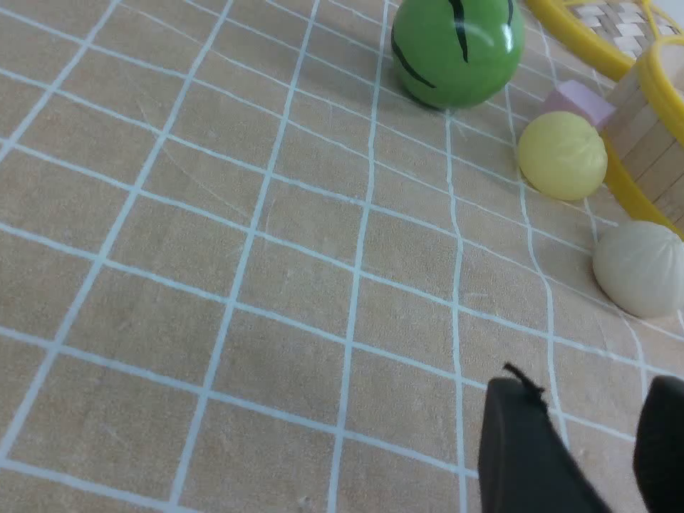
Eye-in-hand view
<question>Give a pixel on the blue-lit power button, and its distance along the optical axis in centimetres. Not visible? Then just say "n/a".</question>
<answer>n/a</answer>
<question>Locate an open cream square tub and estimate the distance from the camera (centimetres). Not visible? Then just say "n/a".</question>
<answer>n/a</answer>
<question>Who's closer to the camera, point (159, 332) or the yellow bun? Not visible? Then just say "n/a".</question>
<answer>point (159, 332)</answer>
